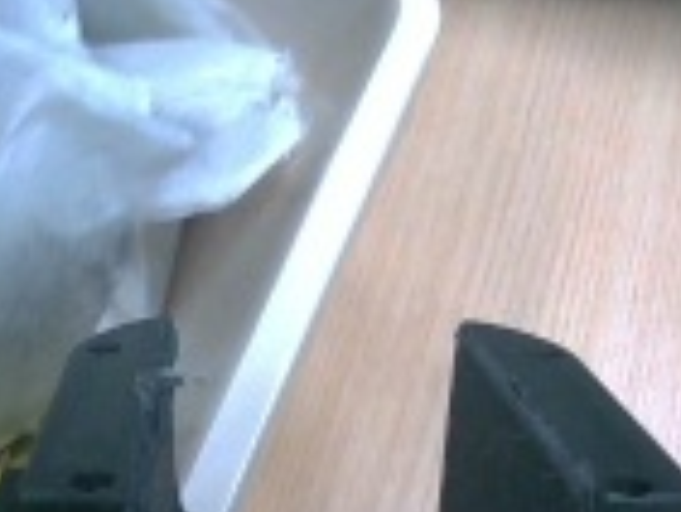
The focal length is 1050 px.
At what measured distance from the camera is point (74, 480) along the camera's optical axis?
0.240ft

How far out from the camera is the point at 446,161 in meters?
0.222

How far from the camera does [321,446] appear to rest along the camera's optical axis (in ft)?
0.598

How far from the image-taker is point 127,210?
125 millimetres

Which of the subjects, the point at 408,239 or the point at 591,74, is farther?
the point at 591,74

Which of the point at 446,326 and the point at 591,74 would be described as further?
the point at 591,74

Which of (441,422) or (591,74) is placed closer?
(441,422)

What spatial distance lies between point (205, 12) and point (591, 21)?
0.118m

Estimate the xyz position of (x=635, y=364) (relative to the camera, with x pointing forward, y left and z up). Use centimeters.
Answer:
(19.7, -5.3, -2.0)

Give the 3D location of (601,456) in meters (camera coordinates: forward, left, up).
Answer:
(0.081, -0.020, -0.015)

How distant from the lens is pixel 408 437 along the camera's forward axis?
18.5 cm

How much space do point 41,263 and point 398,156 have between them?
0.116 meters

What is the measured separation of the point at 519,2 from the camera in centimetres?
25.1

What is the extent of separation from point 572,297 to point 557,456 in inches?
4.96

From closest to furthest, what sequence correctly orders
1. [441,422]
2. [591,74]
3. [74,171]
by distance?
[74,171] < [441,422] < [591,74]

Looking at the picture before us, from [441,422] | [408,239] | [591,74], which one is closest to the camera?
[441,422]

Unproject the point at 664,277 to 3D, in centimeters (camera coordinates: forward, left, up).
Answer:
(21.0, -6.1, -0.5)

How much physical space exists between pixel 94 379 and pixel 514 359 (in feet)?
0.126

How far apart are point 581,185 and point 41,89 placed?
13.3 centimetres

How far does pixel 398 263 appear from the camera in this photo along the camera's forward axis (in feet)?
0.678

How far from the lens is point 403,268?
0.676 ft

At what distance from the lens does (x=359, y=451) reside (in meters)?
0.182

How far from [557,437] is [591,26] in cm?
18.0
